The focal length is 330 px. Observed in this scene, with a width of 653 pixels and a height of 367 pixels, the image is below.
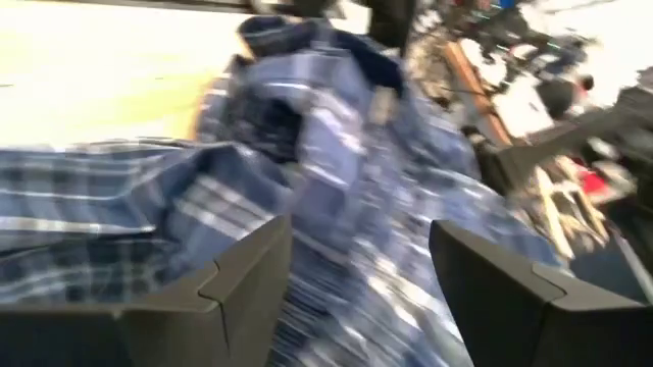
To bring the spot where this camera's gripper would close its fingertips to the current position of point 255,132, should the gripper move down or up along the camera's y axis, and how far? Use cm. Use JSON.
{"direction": "up", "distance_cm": 4.8}

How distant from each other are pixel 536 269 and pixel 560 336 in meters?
0.018

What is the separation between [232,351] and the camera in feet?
0.216

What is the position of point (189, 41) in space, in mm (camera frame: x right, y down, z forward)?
(-130, -136, 313)

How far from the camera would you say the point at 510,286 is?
67mm

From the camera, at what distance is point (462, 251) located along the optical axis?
85 mm

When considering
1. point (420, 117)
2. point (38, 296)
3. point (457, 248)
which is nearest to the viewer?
point (457, 248)

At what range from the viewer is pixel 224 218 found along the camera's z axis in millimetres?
153

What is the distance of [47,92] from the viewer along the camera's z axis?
7.92 inches

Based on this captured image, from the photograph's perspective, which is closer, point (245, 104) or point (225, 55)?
point (245, 104)

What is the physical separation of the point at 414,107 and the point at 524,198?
0.343 m

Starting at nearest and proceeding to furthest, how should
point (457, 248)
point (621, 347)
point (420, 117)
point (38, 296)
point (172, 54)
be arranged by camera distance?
point (621, 347) → point (457, 248) → point (38, 296) → point (420, 117) → point (172, 54)

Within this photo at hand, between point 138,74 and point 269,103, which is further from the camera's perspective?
point 138,74

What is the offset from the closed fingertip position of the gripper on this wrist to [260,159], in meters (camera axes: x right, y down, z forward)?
(-0.042, -0.031, 0.053)

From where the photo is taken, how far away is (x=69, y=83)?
0.213 meters

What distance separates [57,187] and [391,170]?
0.549ft

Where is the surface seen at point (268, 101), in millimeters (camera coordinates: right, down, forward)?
(-31, -45, 180)

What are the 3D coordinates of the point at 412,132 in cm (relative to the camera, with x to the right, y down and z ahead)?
(5.1, -3.1, 19.3)

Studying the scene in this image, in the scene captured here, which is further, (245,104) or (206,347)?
(245,104)

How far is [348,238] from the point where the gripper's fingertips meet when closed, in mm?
22

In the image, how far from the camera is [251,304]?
7.5cm

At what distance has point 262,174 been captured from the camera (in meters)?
0.156

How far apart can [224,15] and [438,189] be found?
1.035 ft

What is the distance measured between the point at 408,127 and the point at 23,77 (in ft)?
0.754

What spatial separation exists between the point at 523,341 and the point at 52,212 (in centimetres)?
19.0

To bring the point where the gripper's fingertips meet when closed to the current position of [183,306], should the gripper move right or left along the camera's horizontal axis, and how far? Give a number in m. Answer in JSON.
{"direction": "left", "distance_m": 0.035}

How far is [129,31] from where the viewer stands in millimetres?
265
